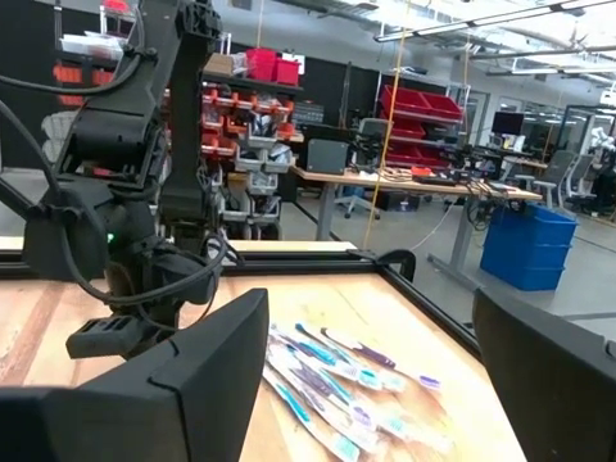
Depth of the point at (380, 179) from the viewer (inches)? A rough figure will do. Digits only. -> 101
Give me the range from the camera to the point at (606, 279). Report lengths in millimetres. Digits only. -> 3661
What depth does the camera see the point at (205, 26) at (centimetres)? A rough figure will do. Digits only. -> 53
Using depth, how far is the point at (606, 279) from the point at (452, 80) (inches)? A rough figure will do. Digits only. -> 128
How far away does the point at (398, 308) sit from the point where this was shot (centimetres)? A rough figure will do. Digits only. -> 69
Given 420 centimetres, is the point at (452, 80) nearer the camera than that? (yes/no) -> no
